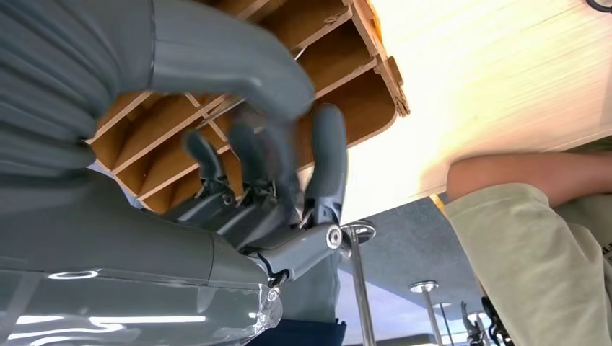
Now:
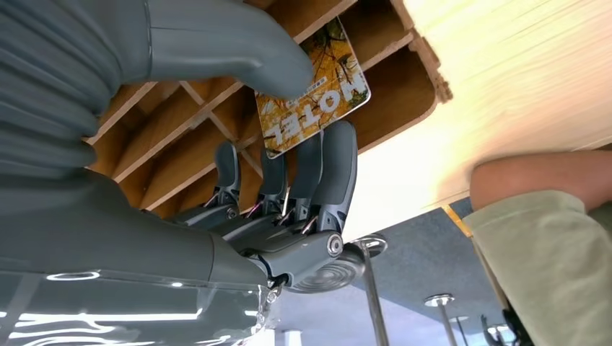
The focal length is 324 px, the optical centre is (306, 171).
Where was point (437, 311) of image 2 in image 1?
[422, 297]
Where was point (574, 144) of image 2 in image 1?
[542, 146]
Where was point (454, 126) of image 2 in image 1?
[432, 126]
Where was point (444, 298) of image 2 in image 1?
[429, 285]
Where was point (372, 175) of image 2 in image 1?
[355, 167]
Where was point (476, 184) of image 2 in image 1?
[452, 179]
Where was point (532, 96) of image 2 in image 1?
[503, 101]
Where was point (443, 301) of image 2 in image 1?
[428, 288]
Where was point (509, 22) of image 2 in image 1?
[481, 35]
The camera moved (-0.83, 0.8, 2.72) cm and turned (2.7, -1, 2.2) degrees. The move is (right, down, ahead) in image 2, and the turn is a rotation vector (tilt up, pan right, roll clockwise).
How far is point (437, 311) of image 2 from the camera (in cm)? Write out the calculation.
Same point in image 1: (422, 297)
Lens distortion: small
With the camera's turn undone = (422, 297) rotated by (-2.7, 1, -2.2) degrees = (436, 311)
Disparity in x = 436 − 437 = -1 px, too small to triangulate
Estimated depth ≈ 338.1 cm
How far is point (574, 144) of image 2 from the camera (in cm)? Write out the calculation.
Same point in image 1: (542, 146)
Lens distortion: small
With the camera's turn undone = (542, 146) rotated by (-2.7, 1, -2.2) degrees = (549, 152)
Disparity in x = 549 − 574 = -25 px
Pixels from centre = 549 − 306 = 243 px
Depth = (focal length × move right − pixels from centre × move ahead) / disparity = (324 × (-0.83) − 243 × 2.72) / (-25) = (-268.92 − 660.96) / (-25) = -929.88 / (-25) = 37.2 cm
